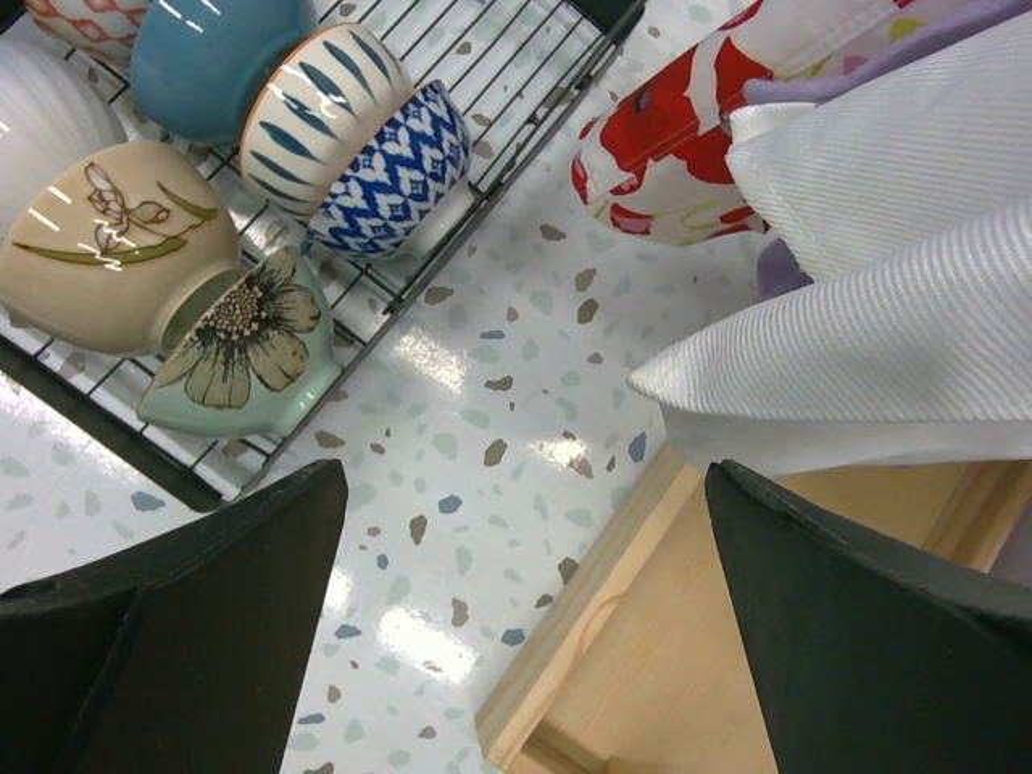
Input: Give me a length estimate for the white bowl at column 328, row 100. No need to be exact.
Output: It's 0.10 m long.
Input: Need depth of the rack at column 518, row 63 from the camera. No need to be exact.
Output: Maybe 0.45 m.
